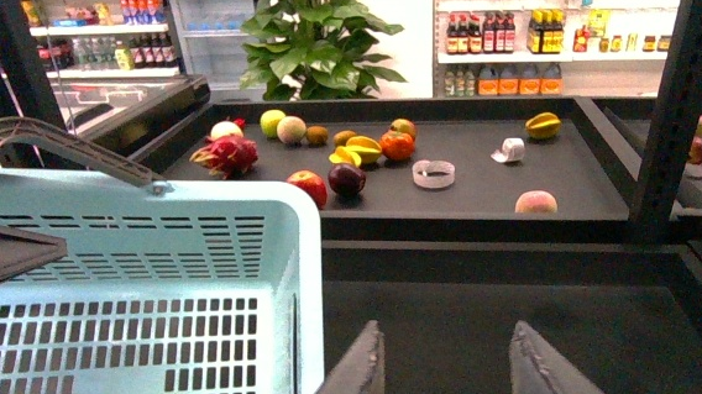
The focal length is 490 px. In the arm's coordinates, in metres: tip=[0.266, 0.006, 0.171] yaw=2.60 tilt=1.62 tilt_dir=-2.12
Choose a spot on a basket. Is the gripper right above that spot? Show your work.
Basket: pixel (303, 293)
Going straight down, the gripper lands: below the picture
Error right in the picture ≈ -0.088 m
Error up in the picture ≈ 0.238 m
Picture right, in the arm's axes = (cos(yaw), sin(yaw)) = (cos(2.60), sin(2.60)) = (-0.857, 0.516)
Picture up, in the arm's axes = (-sin(yaw), cos(yaw)) = (-0.516, -0.857)
Move = error right × picture right + error up × picture up = -0.088 × (-0.857, 0.516) + 0.238 × (-0.516, -0.857) = (-0.047, -0.249) m
Goal = tip + move = (0.266, 0.006) + (-0.047, -0.249) = (0.219, -0.243) m
Distance to move = √((-0.047)² + (-0.249)²) = 0.253 m
Lined up (within 0.02 m)? 0.253 ≥ 0.02, so no
